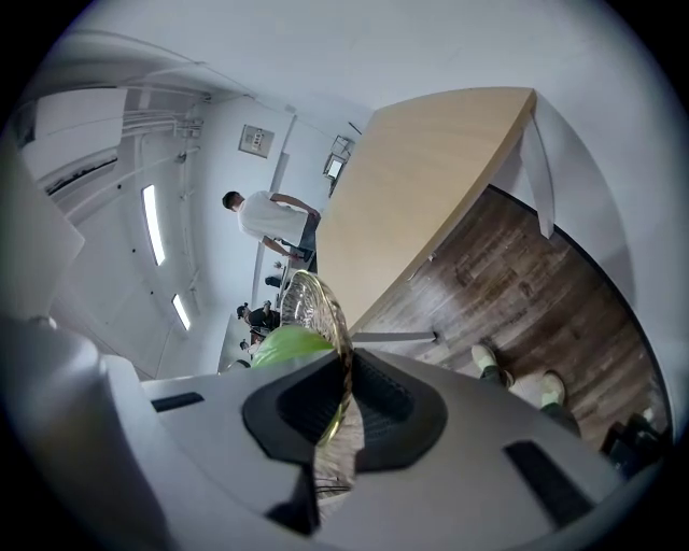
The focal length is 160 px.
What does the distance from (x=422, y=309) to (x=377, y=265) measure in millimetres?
840

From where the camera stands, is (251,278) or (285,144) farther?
(251,278)

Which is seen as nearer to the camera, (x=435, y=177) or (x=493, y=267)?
(x=435, y=177)

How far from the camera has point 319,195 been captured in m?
3.032

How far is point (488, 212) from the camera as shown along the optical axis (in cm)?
77.0

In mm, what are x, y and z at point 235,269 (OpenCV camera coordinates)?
(-2993, -106, 3840)

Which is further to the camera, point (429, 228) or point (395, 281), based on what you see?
point (395, 281)

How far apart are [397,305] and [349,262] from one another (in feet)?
2.895

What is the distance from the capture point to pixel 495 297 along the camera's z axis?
0.675 metres

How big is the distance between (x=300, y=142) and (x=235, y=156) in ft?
3.912

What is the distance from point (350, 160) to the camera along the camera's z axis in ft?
3.047

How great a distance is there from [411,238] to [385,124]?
2.178ft

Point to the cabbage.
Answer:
[282, 348]

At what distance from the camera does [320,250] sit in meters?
1.058

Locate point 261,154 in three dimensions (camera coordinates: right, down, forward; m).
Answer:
(-1.490, -2.063, 2.242)

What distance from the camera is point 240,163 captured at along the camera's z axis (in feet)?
7.367

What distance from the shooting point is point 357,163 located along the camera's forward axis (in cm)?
79.7

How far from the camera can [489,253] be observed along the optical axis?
74.6 cm
